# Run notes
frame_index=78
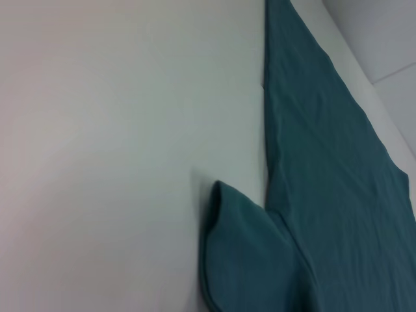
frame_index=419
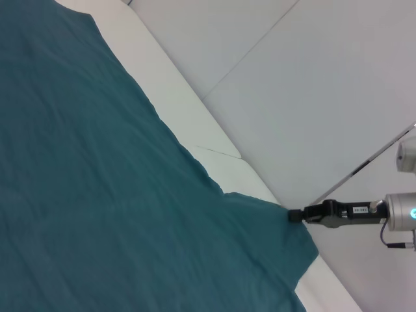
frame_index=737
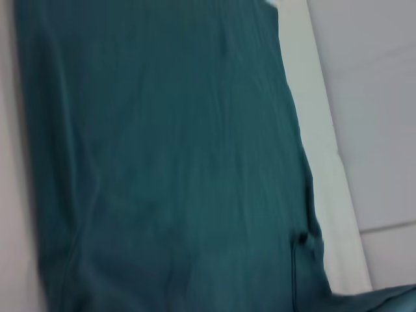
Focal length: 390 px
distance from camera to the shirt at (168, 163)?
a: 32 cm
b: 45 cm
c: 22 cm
a
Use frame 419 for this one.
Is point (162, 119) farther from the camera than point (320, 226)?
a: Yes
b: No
b
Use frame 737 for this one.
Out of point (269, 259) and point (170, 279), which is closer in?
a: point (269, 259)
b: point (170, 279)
b
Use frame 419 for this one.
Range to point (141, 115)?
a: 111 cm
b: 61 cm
b
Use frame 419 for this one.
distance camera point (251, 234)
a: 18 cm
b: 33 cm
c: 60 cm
c
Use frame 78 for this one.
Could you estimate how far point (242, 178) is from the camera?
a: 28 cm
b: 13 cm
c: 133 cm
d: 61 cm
a
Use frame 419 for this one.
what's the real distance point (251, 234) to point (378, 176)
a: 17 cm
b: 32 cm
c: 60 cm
b
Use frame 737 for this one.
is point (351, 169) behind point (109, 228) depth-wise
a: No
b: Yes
b
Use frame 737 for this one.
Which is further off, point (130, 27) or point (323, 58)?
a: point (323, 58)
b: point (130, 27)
a
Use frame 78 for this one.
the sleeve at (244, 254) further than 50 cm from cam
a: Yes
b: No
b
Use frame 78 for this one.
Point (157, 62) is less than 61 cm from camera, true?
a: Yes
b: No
a
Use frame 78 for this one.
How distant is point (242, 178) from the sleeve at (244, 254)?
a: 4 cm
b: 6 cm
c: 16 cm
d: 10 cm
b
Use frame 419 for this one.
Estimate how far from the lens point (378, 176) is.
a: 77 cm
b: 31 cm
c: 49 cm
a
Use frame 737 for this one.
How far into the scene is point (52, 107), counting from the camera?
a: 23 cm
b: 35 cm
a
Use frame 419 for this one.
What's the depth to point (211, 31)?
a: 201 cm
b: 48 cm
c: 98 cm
c
